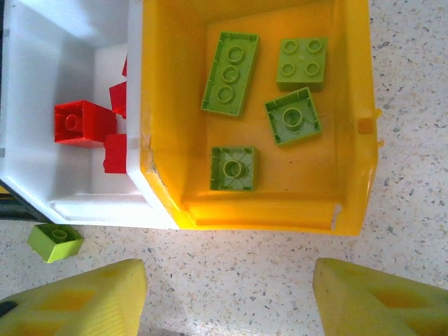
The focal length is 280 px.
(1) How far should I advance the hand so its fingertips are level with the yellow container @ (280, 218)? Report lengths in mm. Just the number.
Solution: 71
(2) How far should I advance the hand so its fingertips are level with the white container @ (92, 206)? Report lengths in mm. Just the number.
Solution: 107
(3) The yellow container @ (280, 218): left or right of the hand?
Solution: right
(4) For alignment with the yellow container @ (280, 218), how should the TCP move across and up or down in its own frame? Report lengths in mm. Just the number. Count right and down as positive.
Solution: [32, 29]
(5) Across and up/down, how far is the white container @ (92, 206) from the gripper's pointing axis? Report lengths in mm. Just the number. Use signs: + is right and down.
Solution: [-104, 44]
